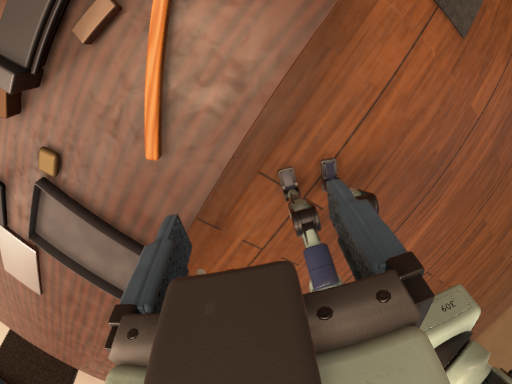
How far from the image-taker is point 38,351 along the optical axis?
694 millimetres

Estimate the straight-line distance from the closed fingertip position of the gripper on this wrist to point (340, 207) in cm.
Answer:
5.7

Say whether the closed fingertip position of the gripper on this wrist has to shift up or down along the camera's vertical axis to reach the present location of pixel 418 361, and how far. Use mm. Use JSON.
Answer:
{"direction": "down", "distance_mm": 24}

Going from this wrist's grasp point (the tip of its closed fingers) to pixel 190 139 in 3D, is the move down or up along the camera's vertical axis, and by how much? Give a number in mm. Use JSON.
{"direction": "up", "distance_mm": 77}

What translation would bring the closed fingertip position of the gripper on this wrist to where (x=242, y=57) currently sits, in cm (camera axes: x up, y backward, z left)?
(15.9, -8.2, 1.4)

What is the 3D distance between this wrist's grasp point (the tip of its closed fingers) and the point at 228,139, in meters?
0.15

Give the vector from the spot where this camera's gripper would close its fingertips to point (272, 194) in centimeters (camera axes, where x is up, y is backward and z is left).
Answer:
(0.4, -101.3, -7.9)

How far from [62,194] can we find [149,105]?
208mm

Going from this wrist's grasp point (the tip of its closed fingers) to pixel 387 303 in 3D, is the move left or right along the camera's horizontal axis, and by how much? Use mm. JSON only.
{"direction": "right", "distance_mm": 37}

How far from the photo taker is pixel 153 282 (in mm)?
101

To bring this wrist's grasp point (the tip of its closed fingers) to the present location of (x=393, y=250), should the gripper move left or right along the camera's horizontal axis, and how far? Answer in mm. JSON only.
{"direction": "right", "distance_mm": 54}

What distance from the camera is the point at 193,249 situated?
130.8 cm

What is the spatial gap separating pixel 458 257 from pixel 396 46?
171.7 cm

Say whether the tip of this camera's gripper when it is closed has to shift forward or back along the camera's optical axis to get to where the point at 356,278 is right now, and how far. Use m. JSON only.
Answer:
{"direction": "back", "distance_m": 0.051}

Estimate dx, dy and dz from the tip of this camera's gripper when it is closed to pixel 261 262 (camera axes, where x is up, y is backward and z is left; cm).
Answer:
(-38.4, -121.2, -3.2)

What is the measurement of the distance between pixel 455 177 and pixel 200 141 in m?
1.56

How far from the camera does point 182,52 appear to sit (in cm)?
23.2

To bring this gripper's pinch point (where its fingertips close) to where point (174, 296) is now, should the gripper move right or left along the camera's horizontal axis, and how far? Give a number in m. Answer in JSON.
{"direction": "left", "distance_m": 0.018}

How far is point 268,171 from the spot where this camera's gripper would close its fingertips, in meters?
0.96

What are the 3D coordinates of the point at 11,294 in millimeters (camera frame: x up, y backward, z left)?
(-310, -441, 738)
